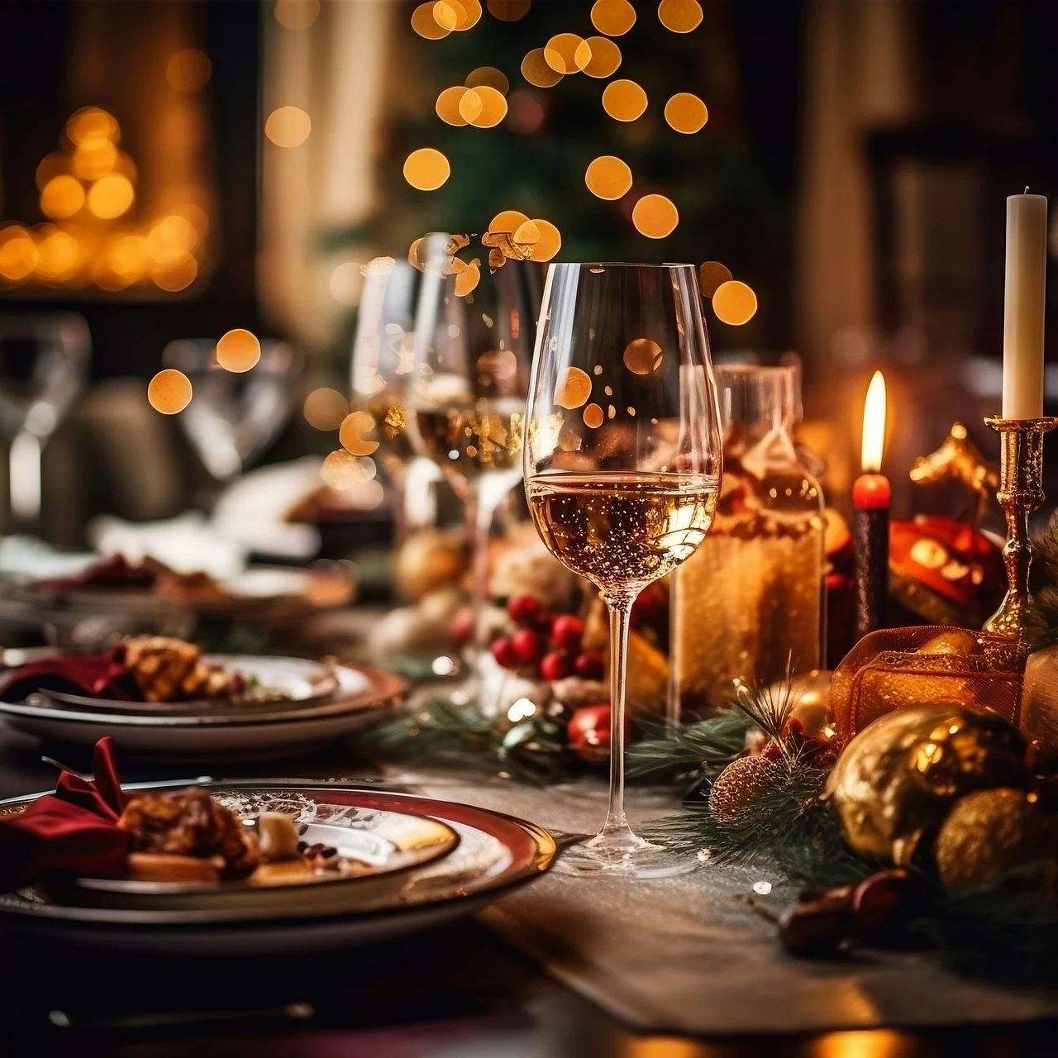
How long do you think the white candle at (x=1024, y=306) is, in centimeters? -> Around 9.9 centimetres.
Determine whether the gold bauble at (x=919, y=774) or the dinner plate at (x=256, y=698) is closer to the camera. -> The gold bauble.
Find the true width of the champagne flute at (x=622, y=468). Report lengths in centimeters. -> Around 8.2 centimetres.
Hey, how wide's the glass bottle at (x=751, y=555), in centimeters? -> Around 6.0 centimetres.
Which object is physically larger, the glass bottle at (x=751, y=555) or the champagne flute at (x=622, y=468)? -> The champagne flute.
